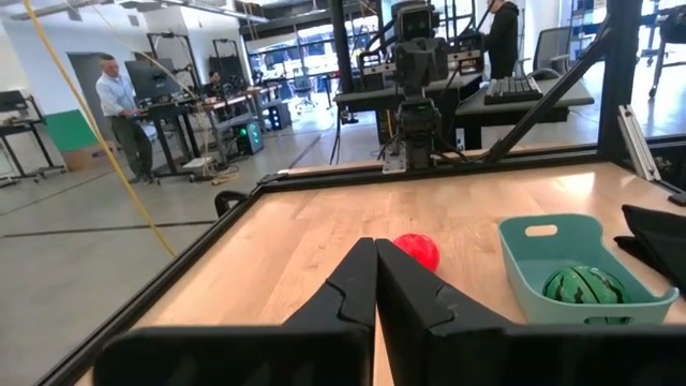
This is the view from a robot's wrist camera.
Can the camera see the tupperware right now?
yes
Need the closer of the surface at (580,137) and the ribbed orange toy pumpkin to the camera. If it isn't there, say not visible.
not visible
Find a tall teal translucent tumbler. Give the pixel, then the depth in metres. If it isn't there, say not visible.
not visible
